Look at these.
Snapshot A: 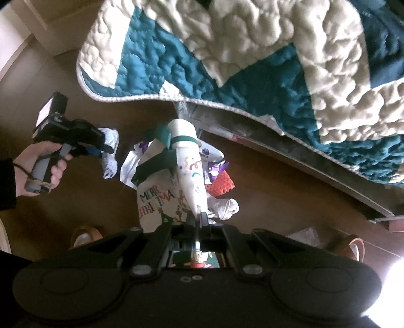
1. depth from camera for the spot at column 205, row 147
About 0.394 meters
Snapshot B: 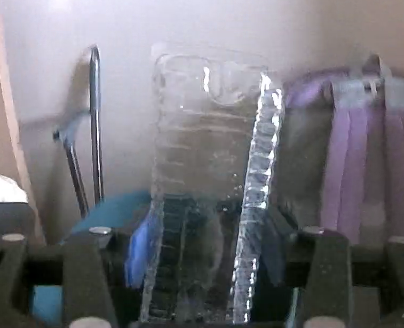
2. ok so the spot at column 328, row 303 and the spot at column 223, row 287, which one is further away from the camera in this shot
The spot at column 223, row 287
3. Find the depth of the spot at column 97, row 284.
About 0.073 meters
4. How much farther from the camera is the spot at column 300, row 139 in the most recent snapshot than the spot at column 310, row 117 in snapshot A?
0.409 meters
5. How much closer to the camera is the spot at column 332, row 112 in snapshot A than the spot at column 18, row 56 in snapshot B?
0.583 meters
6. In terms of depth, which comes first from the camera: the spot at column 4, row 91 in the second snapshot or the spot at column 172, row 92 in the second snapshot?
The spot at column 172, row 92 in the second snapshot
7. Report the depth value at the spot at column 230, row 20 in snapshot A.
About 0.106 meters
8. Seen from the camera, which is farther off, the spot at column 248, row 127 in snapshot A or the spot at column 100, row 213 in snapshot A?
The spot at column 100, row 213 in snapshot A
